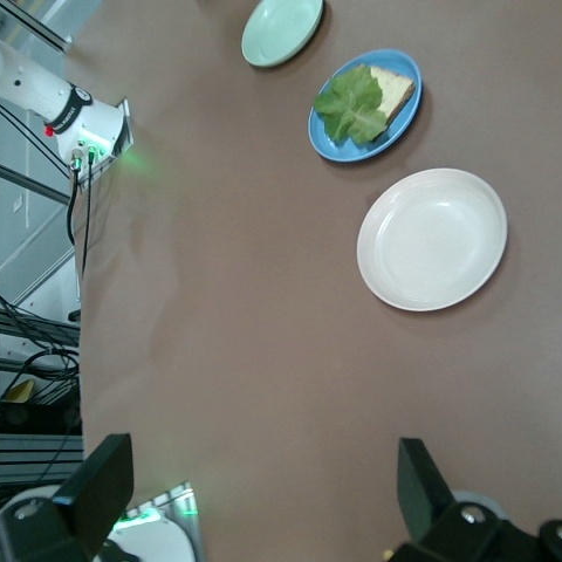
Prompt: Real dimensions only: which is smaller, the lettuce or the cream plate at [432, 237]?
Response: the lettuce

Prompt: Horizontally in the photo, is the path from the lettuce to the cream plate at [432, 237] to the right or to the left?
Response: right

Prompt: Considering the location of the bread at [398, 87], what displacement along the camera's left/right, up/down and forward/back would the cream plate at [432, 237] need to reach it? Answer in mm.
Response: 25 millimetres to the left, then 242 millimetres up, then 89 millimetres forward

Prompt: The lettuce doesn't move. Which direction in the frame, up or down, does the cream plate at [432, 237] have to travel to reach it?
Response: up

